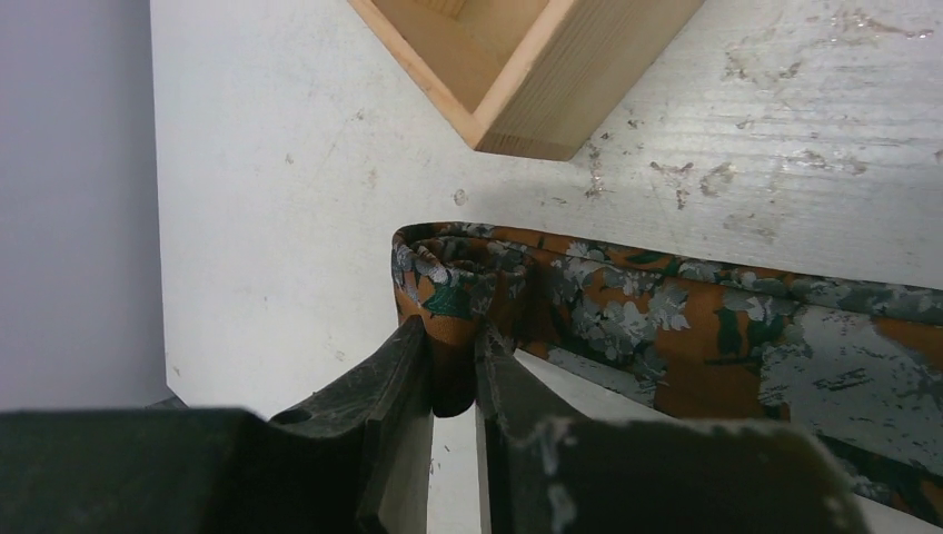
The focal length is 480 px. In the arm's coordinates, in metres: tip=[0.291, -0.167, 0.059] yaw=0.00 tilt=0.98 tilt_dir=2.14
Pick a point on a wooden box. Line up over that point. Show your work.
Wooden box: at (525, 67)
Where the gripper would land: (534, 306)
Gap right in the picture ≈ 0.031 m
Gap up in the picture ≈ 0.070 m
Picture right, in the arm's axes = (cos(yaw), sin(yaw)) = (cos(0.00), sin(0.00)) = (1.000, 0.000)
Picture up, in the arm's axes = (-sin(yaw), cos(yaw)) = (0.000, 1.000)
Move = gap right × picture right + gap up × picture up = 0.031 × (1.000, 0.000) + 0.070 × (0.000, 1.000) = (0.031, 0.070) m
Goal = tip + move = (0.291, -0.167) + (0.031, 0.070) = (0.322, -0.097) m
Length of the move = √(0.031² + 0.070²) = 0.077 m
Lined up before moving (within 0.02 m)? 0.077 ≥ 0.02, so no
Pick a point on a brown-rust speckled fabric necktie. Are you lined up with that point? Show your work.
Brown-rust speckled fabric necktie: at (718, 339)
Where the gripper would land: (534, 306)
Gap right in the picture ≈ 0.069 m
Gap up in the picture ≈ 0.001 m
Picture right, in the arm's axes = (cos(yaw), sin(yaw)) = (cos(0.00), sin(0.00)) = (1.000, 0.000)
Picture up, in the arm's axes = (-sin(yaw), cos(yaw)) = (0.000, 1.000)
Move = gap right × picture right + gap up × picture up = 0.069 × (1.000, 0.000) + 0.001 × (0.000, 1.000) = (0.069, 0.001) m
Goal = tip + move = (0.291, -0.167) + (0.069, 0.001) = (0.360, -0.166) m
Length of the move = √(0.069² + 0.001²) = 0.069 m
Lined up (within 0.02 m)? 0.069 ≥ 0.02, so no
